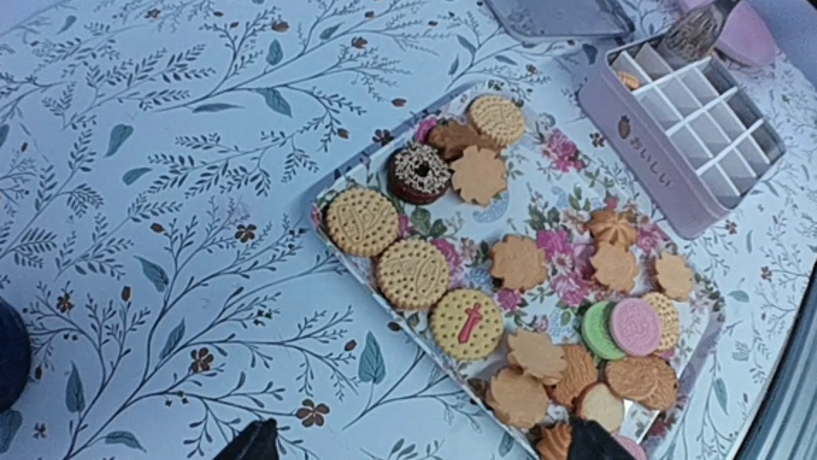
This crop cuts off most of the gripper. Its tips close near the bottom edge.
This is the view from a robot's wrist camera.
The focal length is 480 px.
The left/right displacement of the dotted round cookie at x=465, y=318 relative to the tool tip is 3 centimetres to the right.
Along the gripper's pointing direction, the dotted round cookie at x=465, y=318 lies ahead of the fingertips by 18 centimetres.
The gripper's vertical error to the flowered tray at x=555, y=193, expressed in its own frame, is 7 centimetres down.
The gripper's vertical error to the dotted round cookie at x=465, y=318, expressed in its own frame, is 11 centimetres down.
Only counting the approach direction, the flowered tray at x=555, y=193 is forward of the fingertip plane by 28 centimetres.
